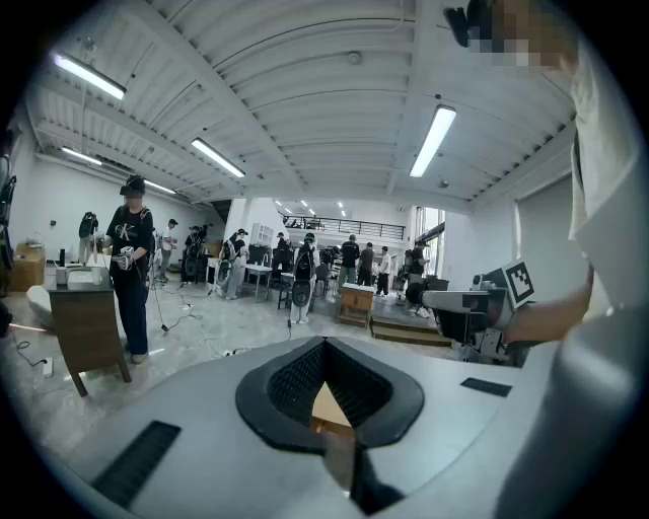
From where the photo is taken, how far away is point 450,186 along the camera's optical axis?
246.1cm

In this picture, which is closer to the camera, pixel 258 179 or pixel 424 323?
pixel 424 323

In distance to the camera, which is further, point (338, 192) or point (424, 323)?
point (338, 192)

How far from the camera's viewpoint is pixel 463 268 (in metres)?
3.002

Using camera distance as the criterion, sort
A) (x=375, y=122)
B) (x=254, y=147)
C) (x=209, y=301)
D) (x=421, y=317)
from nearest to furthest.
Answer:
(x=375, y=122) < (x=254, y=147) < (x=209, y=301) < (x=421, y=317)

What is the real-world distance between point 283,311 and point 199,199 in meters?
5.063

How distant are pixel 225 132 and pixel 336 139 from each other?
182.0cm

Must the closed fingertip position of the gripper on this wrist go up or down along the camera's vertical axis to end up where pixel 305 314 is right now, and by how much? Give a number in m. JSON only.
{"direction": "down", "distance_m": 1.021}

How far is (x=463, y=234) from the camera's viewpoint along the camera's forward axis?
122.07 inches

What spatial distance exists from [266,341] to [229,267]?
198.9cm

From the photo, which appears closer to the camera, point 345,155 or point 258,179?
point 345,155

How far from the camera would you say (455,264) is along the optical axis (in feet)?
11.098

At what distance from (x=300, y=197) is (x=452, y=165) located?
331.8cm

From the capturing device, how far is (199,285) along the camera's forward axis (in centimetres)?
353.2

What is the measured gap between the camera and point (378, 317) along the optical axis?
3.009m

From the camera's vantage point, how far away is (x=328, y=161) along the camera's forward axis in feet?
8.517

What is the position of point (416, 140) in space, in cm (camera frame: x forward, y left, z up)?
(165.0, -121.9, 163.6)

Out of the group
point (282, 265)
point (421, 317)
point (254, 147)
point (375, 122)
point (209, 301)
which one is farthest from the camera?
point (282, 265)

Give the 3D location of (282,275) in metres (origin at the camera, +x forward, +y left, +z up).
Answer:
(3.317, 1.038, -0.403)

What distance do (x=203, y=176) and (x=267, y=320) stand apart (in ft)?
13.267

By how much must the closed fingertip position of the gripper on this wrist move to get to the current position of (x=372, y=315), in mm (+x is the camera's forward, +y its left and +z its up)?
(2988, -931, -1208)

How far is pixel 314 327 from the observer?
2618mm

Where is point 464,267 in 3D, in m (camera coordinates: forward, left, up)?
(2.962, -3.275, -0.239)

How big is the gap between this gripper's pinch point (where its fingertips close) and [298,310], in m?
2.774

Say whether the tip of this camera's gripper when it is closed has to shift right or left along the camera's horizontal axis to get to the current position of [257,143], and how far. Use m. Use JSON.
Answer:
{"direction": "left", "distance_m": 1.256}

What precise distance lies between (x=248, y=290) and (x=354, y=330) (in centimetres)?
309.1

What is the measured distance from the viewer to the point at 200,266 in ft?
12.648
